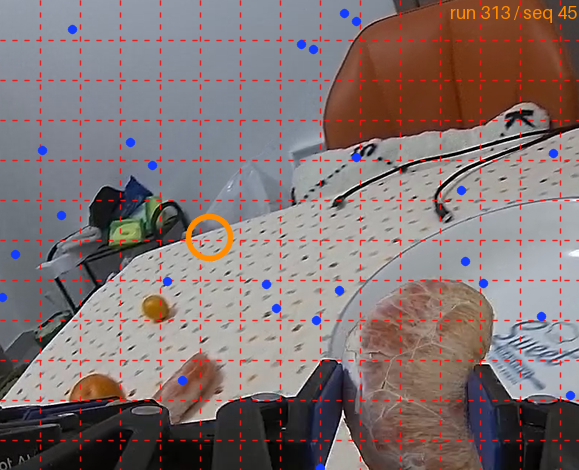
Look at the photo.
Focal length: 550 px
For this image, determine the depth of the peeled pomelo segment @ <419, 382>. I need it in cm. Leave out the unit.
12.3
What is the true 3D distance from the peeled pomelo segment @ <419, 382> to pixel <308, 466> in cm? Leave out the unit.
3.9
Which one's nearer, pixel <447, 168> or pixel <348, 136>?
pixel <447, 168>
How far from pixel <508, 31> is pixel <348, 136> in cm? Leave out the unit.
34.0
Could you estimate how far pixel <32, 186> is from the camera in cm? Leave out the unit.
231.9
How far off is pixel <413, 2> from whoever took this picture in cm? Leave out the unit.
159.2
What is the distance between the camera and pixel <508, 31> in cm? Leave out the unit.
80.0
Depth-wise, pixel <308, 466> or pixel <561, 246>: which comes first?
pixel <308, 466>
